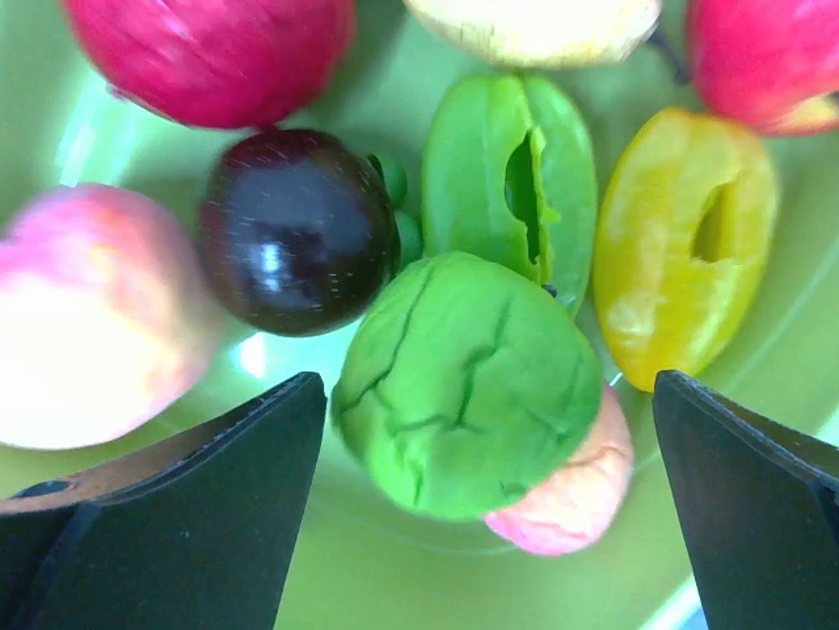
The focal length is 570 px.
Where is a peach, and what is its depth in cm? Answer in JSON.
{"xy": [60, 316], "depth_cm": 14.2}
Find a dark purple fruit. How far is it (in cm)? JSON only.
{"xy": [295, 230], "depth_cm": 14.8}
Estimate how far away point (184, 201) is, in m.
0.206
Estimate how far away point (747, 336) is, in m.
0.200
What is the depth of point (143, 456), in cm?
9.0
